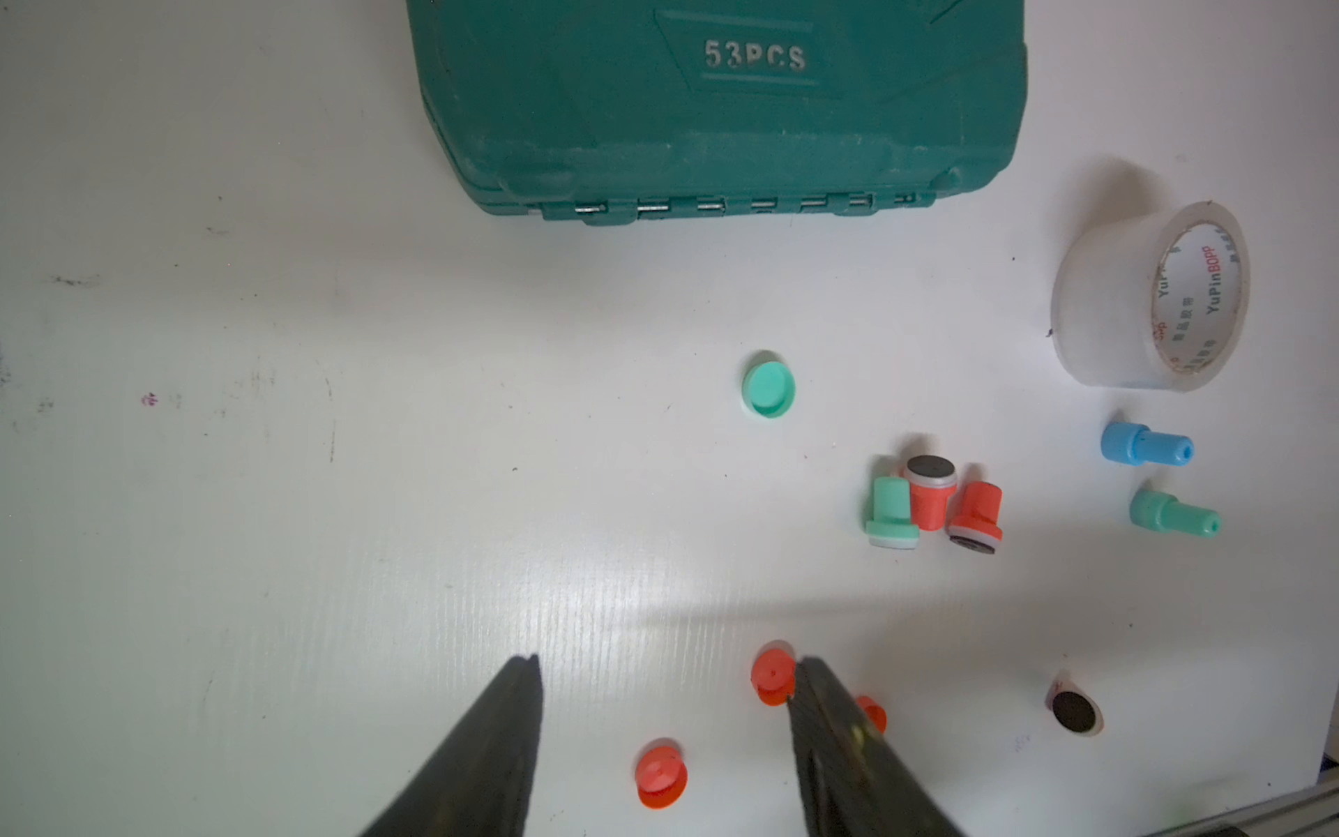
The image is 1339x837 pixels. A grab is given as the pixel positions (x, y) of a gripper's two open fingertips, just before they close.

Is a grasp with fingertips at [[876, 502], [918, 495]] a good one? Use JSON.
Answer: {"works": false, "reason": "too_narrow"}

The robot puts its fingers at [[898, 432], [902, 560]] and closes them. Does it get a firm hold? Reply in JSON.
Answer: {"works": true}

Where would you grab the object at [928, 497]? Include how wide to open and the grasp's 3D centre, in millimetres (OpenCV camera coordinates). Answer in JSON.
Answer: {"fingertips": [[893, 443], [901, 552]], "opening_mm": 61, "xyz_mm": [130, 43, 264]}

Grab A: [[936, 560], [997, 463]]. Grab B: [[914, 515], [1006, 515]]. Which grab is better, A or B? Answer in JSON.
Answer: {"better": "A", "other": "blocked"}

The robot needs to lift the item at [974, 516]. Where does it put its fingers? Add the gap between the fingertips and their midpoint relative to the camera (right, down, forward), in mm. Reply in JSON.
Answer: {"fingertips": [[957, 575], [978, 449]], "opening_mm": 73, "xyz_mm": [181, 54, 281]}

